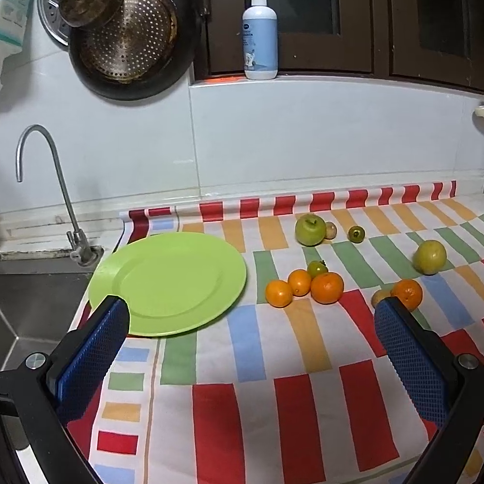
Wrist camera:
What width must the gripper clear to close on the small orange at (326, 285)? 4.0cm or so.
Compute the norm of the vector from the small orange at (326, 285) to the curved faucet at (81, 252). 39.5cm or so.
Tell me the distance between the green plate at (175, 281) and the larger orange at (406, 290). Estimated: 30.1cm.
